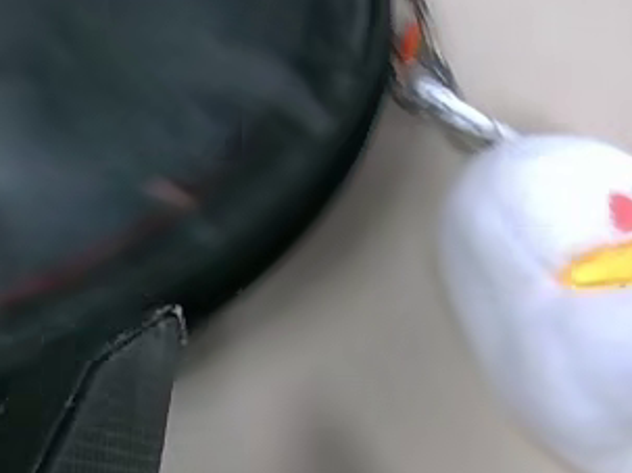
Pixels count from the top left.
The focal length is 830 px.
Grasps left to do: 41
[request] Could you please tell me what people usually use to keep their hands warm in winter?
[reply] People usually wear gloves or mittens to keep their hands warm in winter.
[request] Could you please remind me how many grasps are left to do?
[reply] There are 41 grasps left to do.
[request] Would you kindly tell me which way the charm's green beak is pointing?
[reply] The charm's beak is actually yellow, not green.
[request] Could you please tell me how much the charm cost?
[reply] I'm sorry, but I can't tell the price of the charm from a photo.
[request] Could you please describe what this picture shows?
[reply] It shows a white bird-like charm with a yellow beak beside a large, dark, rounded object on a pale beige surface, with part of a black gripper finger at the lower left.
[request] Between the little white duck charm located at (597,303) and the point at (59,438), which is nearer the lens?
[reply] point at (59,438)
